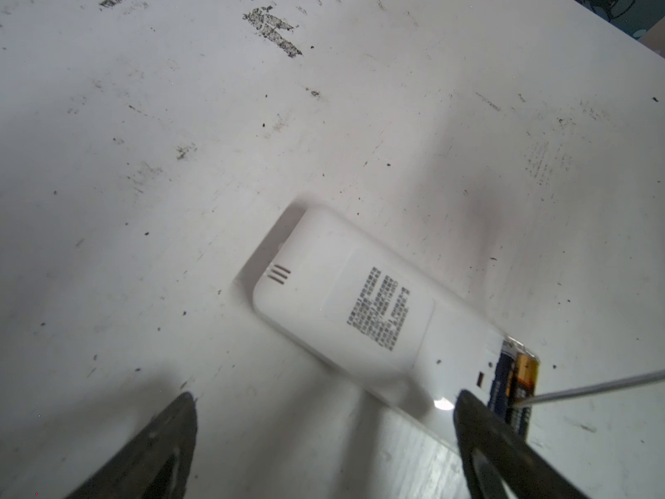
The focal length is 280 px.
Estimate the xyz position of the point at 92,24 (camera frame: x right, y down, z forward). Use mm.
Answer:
(-136, -119, 151)

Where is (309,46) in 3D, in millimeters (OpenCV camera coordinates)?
(-16, -127, 184)

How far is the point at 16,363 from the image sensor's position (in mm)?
96

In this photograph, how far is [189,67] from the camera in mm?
156

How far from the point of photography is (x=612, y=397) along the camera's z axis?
5.76 inches

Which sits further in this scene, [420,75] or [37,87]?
[420,75]

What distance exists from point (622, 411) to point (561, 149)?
0.156m

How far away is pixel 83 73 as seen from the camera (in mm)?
140

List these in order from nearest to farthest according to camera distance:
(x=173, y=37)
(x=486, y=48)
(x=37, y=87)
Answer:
(x=37, y=87) < (x=173, y=37) < (x=486, y=48)

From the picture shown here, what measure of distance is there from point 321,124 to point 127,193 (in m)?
0.105

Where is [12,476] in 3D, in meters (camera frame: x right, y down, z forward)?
(-0.102, 0.067, 0.087)

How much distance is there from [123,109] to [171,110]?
0.023 metres

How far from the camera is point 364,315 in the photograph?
0.369ft

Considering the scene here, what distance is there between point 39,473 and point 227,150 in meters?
0.134

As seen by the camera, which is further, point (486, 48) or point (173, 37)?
point (486, 48)

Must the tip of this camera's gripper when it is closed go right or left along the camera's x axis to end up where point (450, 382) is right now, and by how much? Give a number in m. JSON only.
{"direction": "right", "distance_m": 0.050}

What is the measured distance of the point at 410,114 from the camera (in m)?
0.183

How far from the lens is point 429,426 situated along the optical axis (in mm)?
110

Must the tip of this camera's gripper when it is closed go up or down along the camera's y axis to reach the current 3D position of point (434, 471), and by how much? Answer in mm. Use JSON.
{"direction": "down", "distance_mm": 34}

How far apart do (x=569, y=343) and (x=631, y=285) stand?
0.222 feet

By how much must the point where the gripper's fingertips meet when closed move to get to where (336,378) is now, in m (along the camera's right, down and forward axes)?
(0.005, 0.002, 0.024)

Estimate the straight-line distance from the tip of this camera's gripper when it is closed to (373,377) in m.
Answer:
0.023

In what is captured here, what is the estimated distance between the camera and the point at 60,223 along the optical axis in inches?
4.49

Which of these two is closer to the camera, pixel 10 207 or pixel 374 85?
pixel 10 207

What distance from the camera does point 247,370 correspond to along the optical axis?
0.368 feet

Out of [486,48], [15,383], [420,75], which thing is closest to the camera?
[15,383]

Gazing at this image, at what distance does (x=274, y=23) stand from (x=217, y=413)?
0.215 meters
